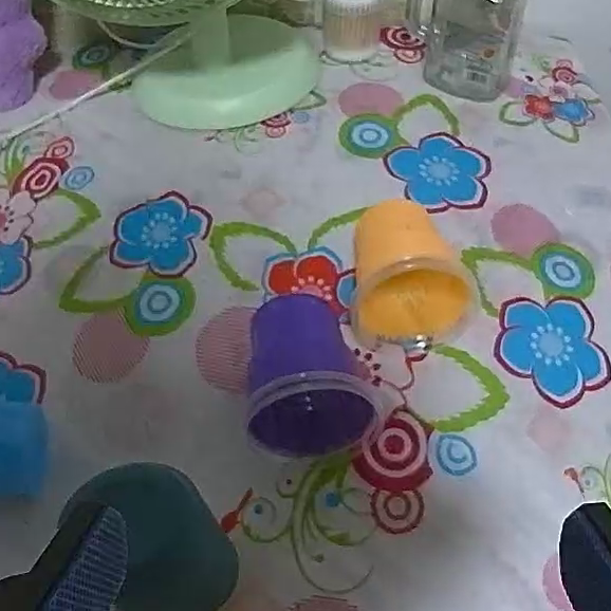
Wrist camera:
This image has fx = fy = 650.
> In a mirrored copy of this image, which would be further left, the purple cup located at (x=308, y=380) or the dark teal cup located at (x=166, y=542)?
The purple cup
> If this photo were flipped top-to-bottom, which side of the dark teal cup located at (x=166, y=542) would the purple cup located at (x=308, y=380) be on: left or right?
Right
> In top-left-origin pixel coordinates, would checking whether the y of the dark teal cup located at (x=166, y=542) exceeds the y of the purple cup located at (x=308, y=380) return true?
Yes
